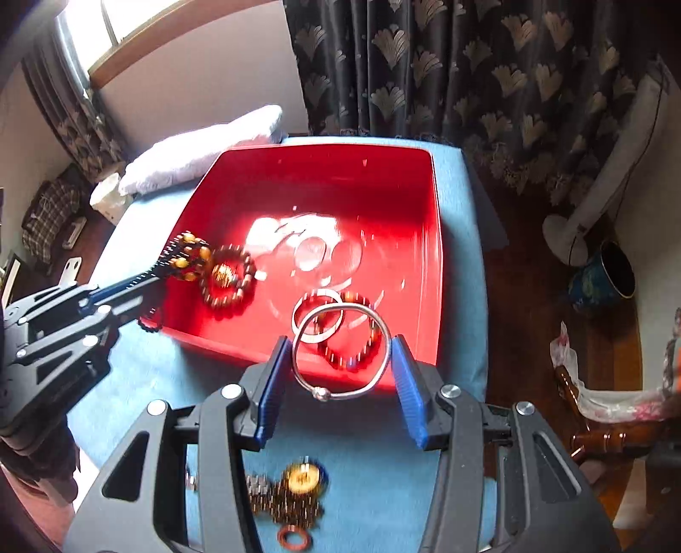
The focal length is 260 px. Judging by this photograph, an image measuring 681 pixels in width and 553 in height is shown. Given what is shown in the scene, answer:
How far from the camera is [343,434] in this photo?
0.612 feet

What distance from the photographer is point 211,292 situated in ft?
0.84

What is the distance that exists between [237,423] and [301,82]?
35.87 inches

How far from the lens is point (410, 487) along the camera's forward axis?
0.16 m

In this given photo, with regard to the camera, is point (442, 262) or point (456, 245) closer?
point (442, 262)

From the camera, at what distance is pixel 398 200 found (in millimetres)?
291

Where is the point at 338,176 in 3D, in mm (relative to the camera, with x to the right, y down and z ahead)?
(-4, -122, 293)

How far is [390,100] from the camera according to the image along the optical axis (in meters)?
0.66

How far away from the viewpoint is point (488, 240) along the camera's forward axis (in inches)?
18.56

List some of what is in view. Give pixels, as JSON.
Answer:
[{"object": "silver bangle", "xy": [341, 315]}, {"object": "orange ring", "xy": [294, 538]}]

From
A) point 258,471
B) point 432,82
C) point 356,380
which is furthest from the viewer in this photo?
point 432,82

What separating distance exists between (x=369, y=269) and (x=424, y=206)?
0.10 meters

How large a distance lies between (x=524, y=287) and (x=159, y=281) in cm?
98.6

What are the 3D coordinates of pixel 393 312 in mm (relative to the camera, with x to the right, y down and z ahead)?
(47, 30, 233)

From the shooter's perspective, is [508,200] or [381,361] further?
[508,200]

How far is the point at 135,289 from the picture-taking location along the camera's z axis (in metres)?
0.12

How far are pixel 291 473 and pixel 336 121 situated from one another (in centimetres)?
98.8

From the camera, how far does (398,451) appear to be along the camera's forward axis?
175 millimetres
